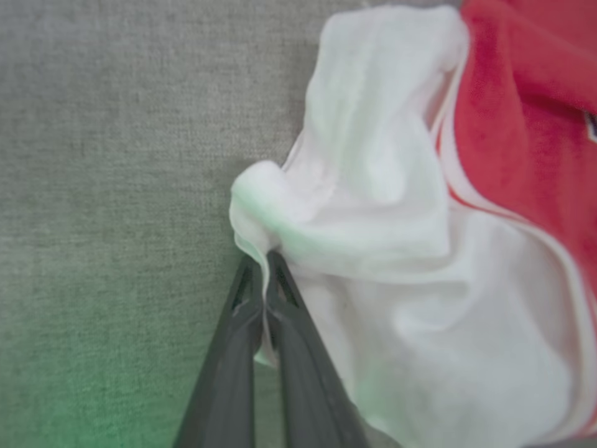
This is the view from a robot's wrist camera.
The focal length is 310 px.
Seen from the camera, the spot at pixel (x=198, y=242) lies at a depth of 9.5 centimeters.
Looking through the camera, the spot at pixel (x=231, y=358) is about 6.2 centimeters away.
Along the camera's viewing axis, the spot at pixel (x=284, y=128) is 10.8 centimeters out.
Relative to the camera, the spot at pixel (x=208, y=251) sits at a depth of 9.6 centimeters.
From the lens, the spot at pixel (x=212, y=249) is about 9.6 centimeters away.
